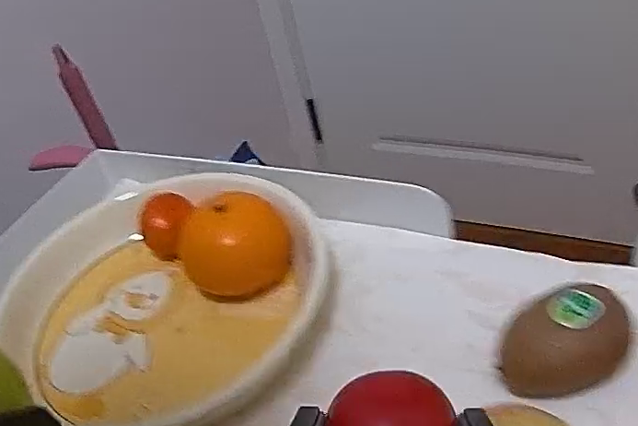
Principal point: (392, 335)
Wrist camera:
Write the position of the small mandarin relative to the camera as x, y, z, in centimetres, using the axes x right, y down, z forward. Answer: (-13.2, -2.7, 39.0)
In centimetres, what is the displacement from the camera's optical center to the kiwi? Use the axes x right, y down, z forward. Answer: (7.6, 3.1, 28.4)
